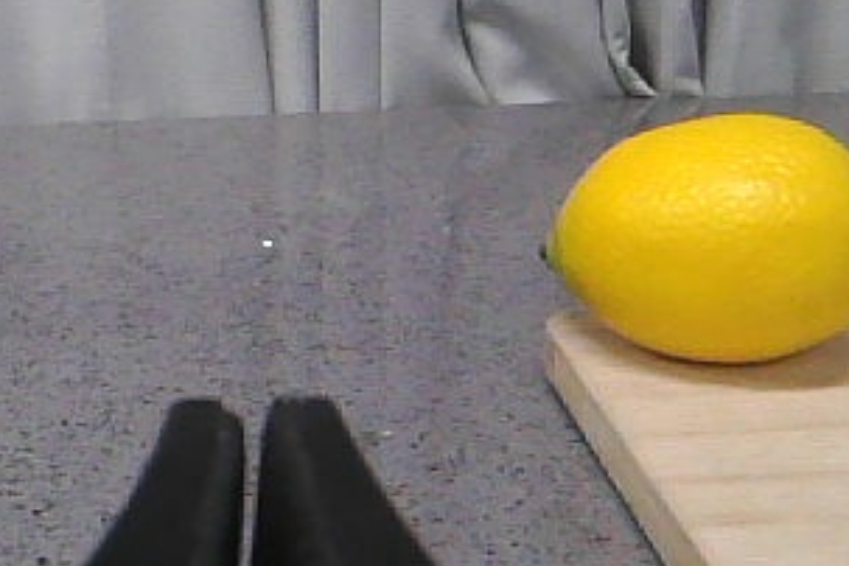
Before I do anything, I need to know how wide the lemon is.
(a) 2 in
(b) 3 in
Answer:
b
For this image, determine the depth of the lemon.
(a) 14 in
(b) 30 in
Answer:
a
